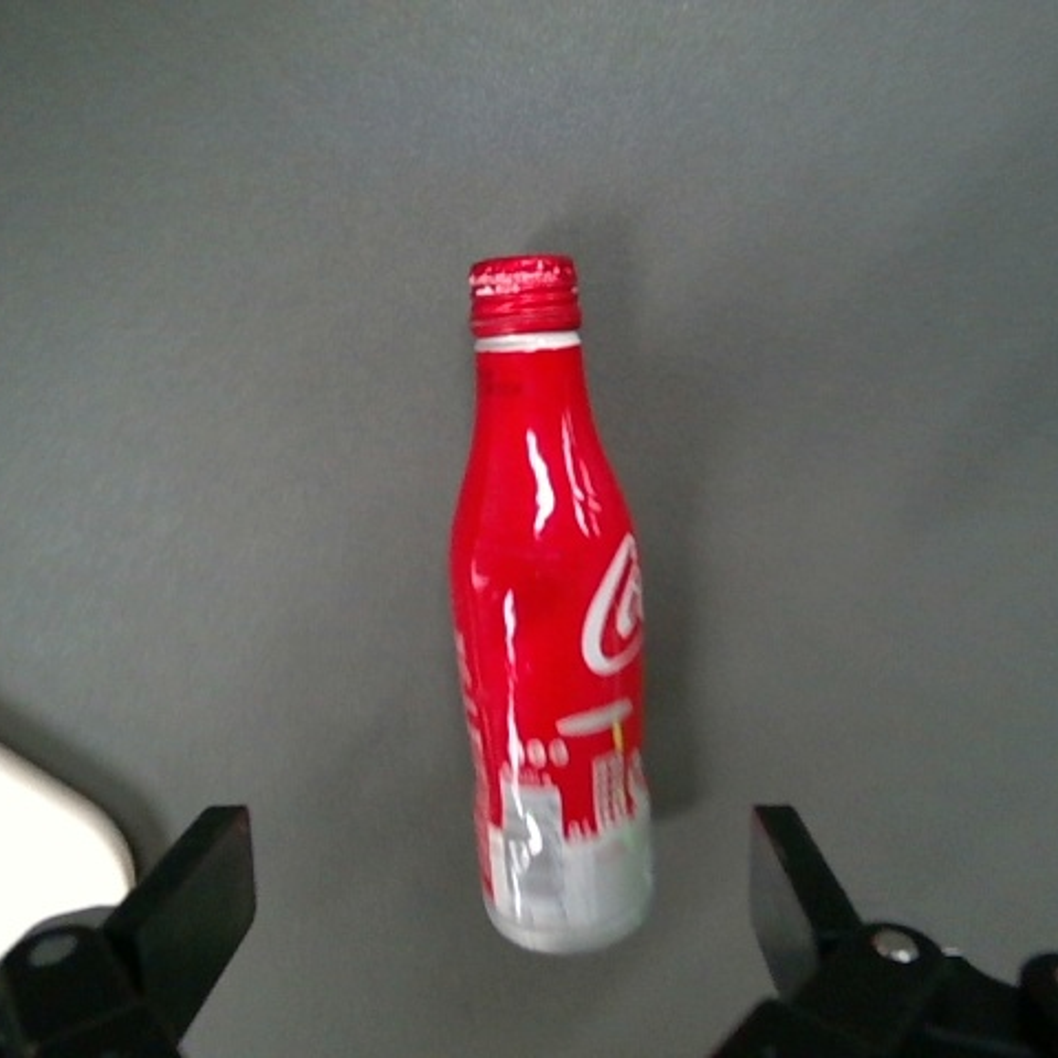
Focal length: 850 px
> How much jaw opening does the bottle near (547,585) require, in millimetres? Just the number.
44
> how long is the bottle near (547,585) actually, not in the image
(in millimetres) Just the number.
167
